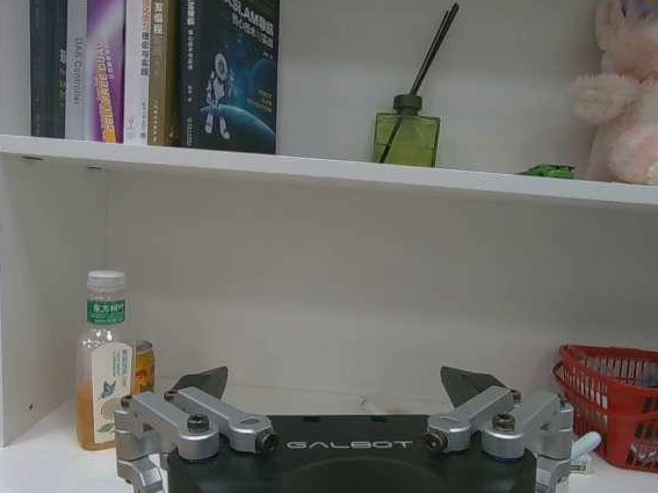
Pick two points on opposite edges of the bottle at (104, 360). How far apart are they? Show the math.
True span ≈ 5.8 cm
Edge pixels: (77, 360), (132, 360)
Span in the image = 132 - 77 = 55 px
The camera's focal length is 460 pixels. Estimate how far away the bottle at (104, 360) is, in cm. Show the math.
Depth = focal length × true span / span in the image = 460 × 5.8 / 55 = 48.5 cm
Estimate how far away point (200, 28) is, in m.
0.49
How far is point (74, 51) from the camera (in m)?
0.52
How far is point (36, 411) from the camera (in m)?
0.57
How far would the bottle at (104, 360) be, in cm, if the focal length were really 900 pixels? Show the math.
Depth = focal length × true span / span in the image = 900 × 5.8 / 55 = 94.9 cm
